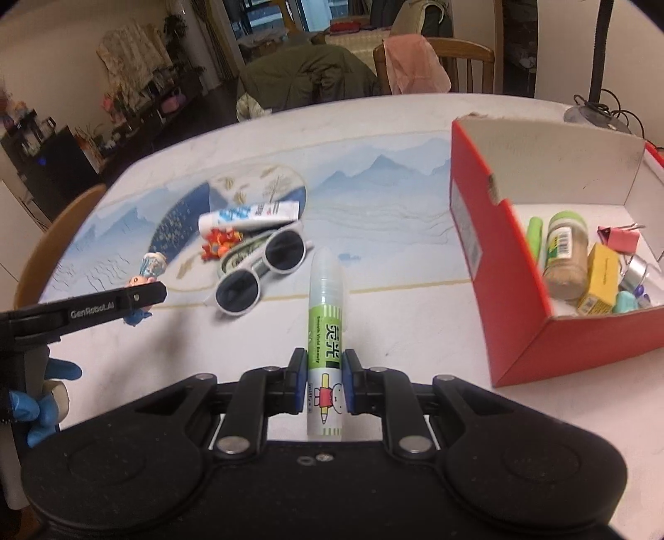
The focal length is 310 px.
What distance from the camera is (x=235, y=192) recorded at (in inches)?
17.11

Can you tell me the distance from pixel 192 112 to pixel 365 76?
3279 millimetres

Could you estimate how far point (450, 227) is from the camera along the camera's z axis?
1.015 feet

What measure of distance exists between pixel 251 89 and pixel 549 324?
1.324 metres

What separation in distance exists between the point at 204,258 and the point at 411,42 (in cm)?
103.6

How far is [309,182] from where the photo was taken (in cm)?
40.6

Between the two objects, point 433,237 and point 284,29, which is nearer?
point 433,237

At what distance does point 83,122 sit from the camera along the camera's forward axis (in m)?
1.953

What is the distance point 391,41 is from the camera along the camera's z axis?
0.821 metres

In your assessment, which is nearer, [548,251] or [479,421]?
[479,421]

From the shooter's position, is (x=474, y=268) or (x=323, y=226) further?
(x=323, y=226)

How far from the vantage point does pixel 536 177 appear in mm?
271

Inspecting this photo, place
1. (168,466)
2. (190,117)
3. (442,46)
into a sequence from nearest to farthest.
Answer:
(168,466) < (442,46) < (190,117)

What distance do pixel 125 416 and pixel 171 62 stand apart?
15.254ft

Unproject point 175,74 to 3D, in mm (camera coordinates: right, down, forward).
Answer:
(-2026, -2821, 3115)

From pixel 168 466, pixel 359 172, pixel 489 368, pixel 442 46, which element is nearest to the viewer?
pixel 168 466

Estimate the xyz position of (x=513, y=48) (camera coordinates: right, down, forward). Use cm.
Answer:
(194.6, -243.3, 204.6)

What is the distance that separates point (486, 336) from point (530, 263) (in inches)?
4.11

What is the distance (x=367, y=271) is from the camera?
0.297 m

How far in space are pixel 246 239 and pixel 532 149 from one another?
1.102ft

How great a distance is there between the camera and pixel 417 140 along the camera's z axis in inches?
16.63

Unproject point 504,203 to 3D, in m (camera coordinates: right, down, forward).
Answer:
(0.111, -0.050, 0.167)

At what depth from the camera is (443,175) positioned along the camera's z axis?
14.18 inches
